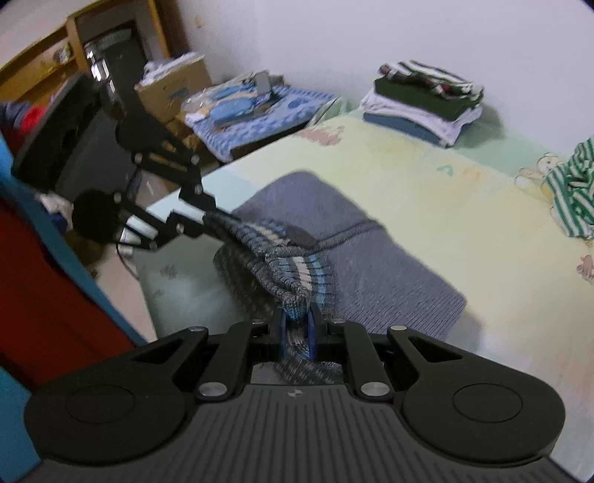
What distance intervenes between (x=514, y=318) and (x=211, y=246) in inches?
15.68

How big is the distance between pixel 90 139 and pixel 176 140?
8.3cm

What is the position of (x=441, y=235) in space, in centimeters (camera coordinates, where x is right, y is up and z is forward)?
(18.8, 1.0, 32.5)

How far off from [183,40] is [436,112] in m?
2.29

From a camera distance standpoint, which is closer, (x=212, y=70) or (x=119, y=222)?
(x=119, y=222)

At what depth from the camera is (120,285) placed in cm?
148.3

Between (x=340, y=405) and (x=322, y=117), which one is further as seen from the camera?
(x=322, y=117)

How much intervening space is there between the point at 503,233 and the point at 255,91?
43.26 inches

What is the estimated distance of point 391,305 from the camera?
0.606 feet

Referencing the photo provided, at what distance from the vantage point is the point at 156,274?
0.36m

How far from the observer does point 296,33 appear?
0.87 metres

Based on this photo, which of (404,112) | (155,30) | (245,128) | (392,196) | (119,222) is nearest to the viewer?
(119,222)

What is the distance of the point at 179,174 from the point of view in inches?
8.75

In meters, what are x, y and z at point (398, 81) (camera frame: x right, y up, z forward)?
(0.214, 0.338, 0.480)

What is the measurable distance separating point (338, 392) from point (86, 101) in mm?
240

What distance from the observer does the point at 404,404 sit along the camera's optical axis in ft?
0.16

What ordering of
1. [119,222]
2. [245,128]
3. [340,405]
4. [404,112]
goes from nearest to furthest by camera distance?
[340,405] → [119,222] → [404,112] → [245,128]

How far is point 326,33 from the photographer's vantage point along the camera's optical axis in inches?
30.33

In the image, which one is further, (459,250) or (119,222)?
(459,250)

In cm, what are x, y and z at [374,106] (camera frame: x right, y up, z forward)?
(17.6, 31.0, 55.5)

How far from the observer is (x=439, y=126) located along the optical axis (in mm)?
457

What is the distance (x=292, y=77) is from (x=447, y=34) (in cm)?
75.4

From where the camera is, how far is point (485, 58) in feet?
1.41
